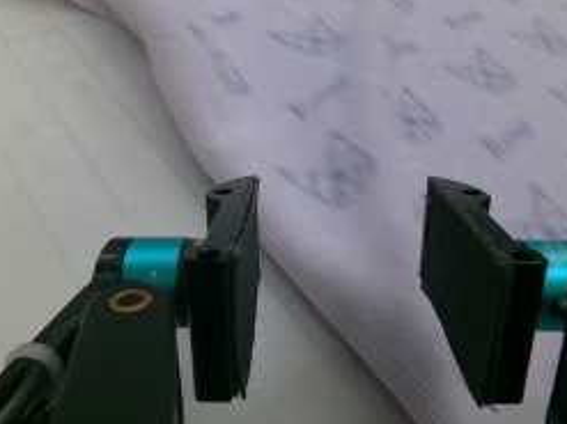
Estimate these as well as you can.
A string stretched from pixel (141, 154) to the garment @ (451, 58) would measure six inches.
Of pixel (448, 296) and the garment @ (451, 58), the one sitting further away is the garment @ (451, 58).
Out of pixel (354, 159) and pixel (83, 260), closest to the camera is pixel (83, 260).
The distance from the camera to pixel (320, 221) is six inches.
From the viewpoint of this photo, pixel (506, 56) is nine inches away.
